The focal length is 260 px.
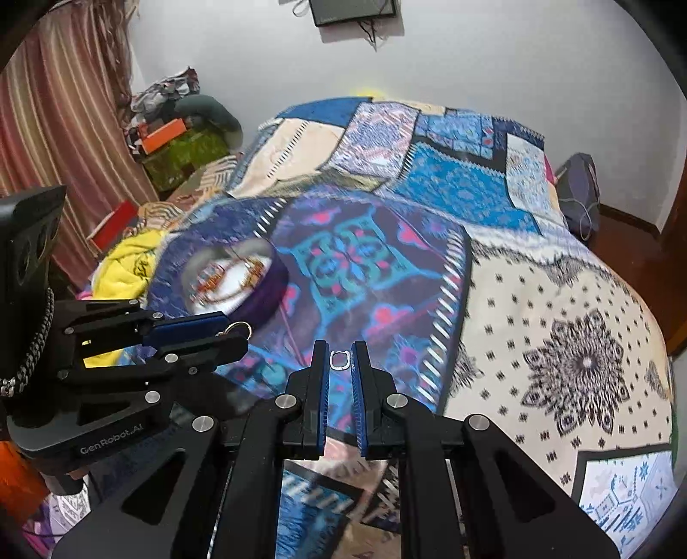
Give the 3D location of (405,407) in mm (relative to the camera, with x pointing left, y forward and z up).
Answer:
(-22, 75, -39)

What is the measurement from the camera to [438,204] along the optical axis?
1.252 feet

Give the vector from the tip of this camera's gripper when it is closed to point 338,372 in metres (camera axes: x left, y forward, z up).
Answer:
(-0.002, 0.061, -0.029)

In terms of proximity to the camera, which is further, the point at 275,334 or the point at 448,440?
the point at 275,334

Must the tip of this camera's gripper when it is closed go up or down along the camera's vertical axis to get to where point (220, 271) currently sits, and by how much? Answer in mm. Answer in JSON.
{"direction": "up", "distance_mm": 48}

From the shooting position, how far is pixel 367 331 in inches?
7.86

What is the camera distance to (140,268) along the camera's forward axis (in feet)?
1.49

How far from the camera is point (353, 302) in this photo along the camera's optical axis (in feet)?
0.69

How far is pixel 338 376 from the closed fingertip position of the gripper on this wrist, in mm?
67

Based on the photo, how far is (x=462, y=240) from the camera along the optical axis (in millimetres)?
235

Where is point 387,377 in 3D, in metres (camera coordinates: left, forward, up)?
(-0.020, 0.094, -0.035)

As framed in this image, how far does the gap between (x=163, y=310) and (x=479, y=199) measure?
0.52m

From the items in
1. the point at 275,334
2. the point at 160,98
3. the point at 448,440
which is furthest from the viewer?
the point at 160,98

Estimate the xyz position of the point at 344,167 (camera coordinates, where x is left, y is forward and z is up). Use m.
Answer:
(-0.018, 0.485, 0.228)

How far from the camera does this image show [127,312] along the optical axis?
0.437 feet

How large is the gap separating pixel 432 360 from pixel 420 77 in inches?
53.13

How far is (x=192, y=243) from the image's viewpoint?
0.983 ft

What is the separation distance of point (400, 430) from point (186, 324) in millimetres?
132

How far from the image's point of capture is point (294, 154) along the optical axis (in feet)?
1.82

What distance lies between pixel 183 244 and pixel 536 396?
40.9 cm

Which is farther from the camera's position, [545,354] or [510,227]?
[510,227]

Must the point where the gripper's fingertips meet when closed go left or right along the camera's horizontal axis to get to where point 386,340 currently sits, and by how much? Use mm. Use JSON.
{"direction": "right", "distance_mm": 37}

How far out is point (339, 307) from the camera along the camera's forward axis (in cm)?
21.4

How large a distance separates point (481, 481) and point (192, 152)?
177.3cm

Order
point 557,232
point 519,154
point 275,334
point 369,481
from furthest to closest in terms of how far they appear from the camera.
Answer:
point 519,154 → point 557,232 → point 275,334 → point 369,481

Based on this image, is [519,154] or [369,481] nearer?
[369,481]

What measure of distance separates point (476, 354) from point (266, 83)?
5.450 ft
